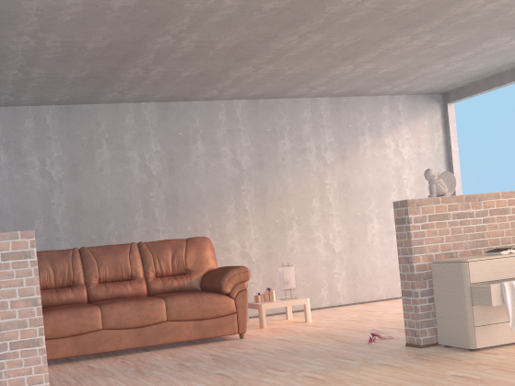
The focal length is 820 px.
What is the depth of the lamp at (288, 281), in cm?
841.7
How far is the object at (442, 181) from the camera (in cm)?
597.7
